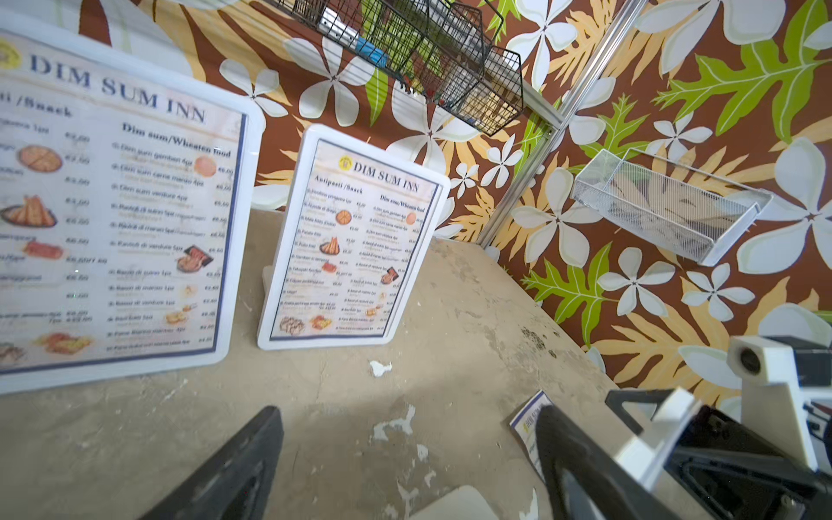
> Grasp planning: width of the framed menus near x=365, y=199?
16.2 centimetres
